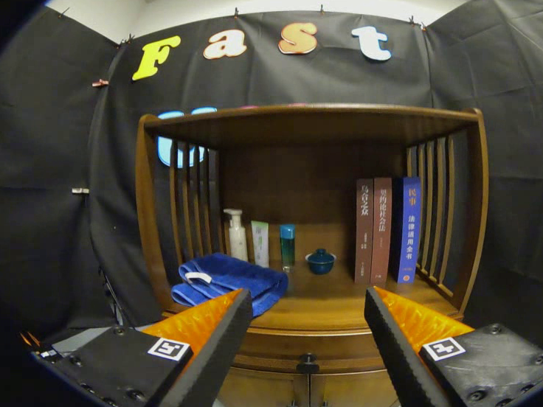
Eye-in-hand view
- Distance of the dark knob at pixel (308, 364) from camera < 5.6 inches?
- No
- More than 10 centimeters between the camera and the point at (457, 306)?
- Yes
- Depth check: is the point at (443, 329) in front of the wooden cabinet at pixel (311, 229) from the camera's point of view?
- Yes
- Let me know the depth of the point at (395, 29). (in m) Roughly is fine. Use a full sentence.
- From where the picture was taken, the point at (395, 29) is about 1.25 meters away.
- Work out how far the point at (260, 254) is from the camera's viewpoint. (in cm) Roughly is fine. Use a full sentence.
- The point at (260, 254) is at a depth of 67 centimeters.
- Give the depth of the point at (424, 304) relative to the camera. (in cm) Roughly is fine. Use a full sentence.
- Looking through the camera, the point at (424, 304) is about 38 centimeters away.
